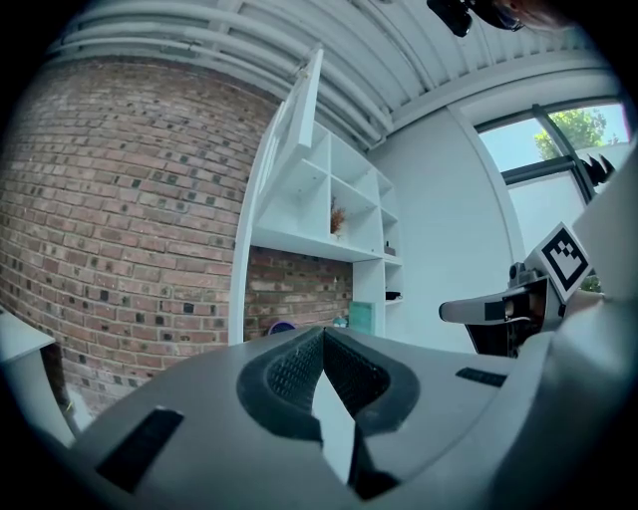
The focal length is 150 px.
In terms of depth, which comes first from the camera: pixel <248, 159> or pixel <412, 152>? pixel <248, 159>
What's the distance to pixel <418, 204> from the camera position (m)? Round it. 1.06 meters
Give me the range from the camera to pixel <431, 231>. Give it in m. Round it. 0.95 meters
